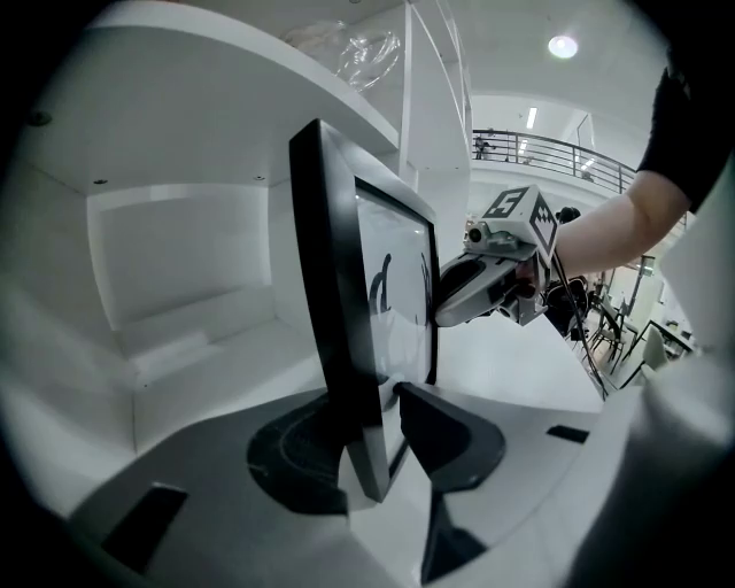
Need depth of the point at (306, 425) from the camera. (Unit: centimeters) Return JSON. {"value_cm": 6.1}
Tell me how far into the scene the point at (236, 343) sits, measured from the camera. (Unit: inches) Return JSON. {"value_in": 8.6}
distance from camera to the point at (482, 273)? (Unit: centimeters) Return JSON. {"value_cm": 15.6}
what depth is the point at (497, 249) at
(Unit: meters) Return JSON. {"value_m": 0.166}
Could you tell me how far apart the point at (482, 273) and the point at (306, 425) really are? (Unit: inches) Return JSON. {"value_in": 7.3}
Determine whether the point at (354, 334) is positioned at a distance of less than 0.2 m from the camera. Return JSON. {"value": true}
